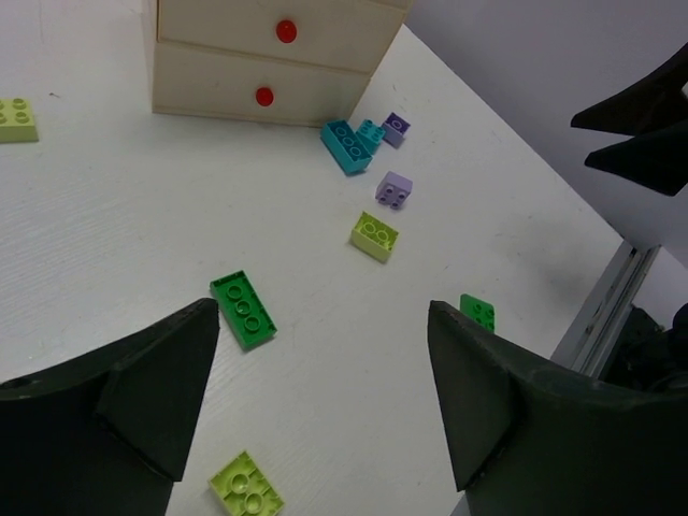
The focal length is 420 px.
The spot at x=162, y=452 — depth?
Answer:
0.104 meters
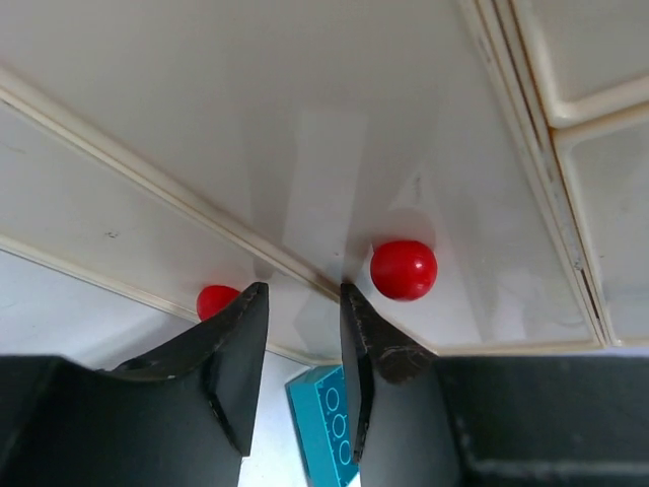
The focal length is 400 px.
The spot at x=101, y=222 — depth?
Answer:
0.123 meters
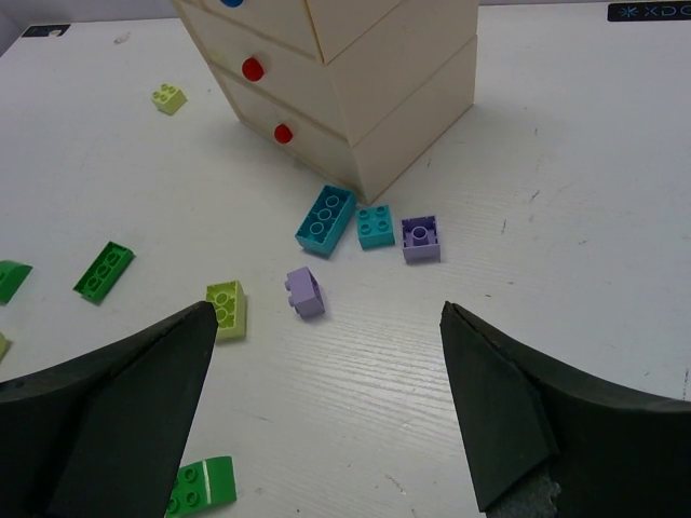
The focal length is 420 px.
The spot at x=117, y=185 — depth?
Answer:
0.525 meters
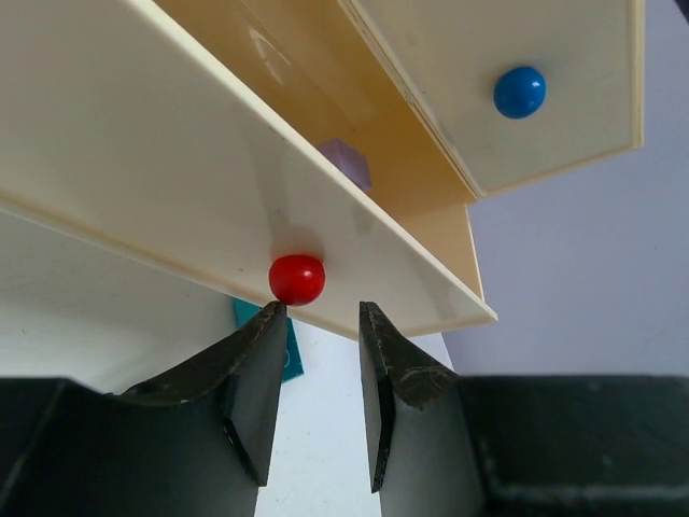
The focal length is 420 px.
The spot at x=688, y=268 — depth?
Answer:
0.523 meters
